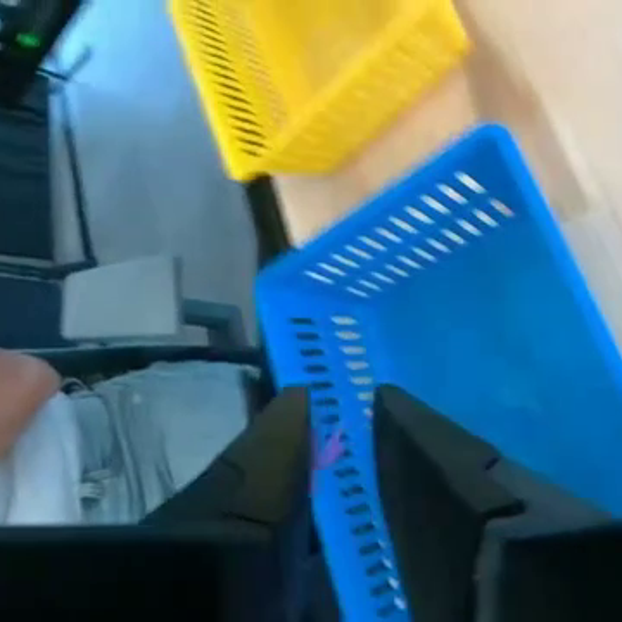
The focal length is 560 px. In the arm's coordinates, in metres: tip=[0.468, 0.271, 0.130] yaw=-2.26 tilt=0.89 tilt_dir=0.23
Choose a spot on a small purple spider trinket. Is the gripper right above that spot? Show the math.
Small purple spider trinket: at (332, 453)
Where the gripper would land: (573, 396)
Gap right in the image ≈ -0.068 m
Gap up in the image ≈ -0.021 m
Image right, in the arm's axes = (cos(yaw), sin(yaw)) = (cos(-2.26), sin(-2.26)) = (-0.636, -0.772)
Image up, in the arm's axes = (-sin(yaw), cos(yaw)) = (0.772, -0.636)
Move = gap right * image right + gap up * image up = -0.068 * (-0.636, -0.772) + (-0.021) * (0.772, -0.636) = (0.027, 0.066) m
New position = tip + move = (0.468, 0.271) + (0.027, 0.066) = (0.495, 0.337) m
Distance to move = sqrt(0.027^2 + 0.066^2) = 0.071 m
Lined up (within 0.02 m)? 0.071 >= 0.02, so no
